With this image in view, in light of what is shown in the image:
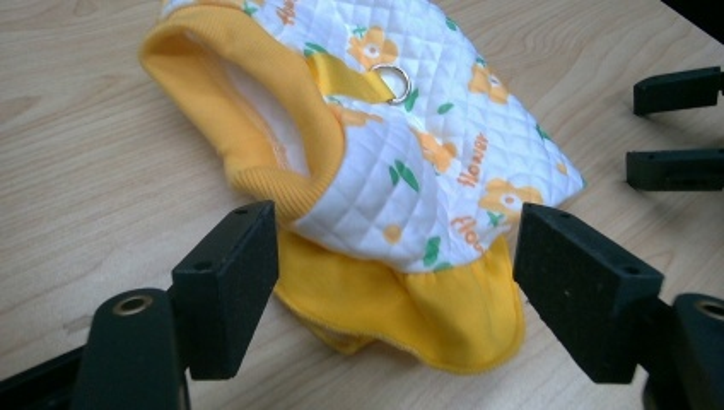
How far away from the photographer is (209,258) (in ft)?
0.23

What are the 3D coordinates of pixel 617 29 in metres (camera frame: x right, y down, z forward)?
(0.201, -0.139, 0.291)

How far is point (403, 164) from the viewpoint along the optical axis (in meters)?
0.14

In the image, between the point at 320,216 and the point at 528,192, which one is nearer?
the point at 320,216

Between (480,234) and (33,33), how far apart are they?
0.796 feet

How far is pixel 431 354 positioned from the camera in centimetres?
13.0

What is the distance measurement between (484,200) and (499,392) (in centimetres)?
7.6

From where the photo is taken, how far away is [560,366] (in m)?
0.15

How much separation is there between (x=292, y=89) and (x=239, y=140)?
0.03 meters

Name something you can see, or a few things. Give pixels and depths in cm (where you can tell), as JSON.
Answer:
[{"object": "garment", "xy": [427, 128], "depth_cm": 18.7}, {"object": "metal ring", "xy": [393, 81]}]

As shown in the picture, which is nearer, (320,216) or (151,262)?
(320,216)

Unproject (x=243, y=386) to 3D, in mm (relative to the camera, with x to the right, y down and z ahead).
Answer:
(-42, 64, 130)

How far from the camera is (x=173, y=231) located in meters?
0.15

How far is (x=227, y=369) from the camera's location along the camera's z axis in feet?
0.22

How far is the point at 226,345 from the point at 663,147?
0.907ft

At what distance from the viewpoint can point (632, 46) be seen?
11.13 inches

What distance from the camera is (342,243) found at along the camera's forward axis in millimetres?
126
